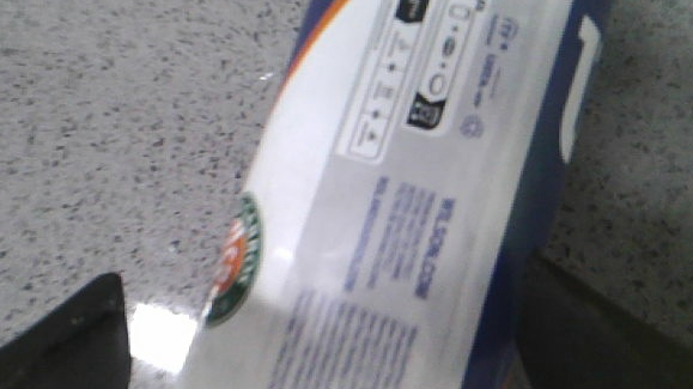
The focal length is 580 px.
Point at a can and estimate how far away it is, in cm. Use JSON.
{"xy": [402, 190], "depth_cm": 10.0}
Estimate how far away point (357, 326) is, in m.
0.097
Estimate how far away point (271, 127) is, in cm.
11.8
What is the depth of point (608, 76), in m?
0.166
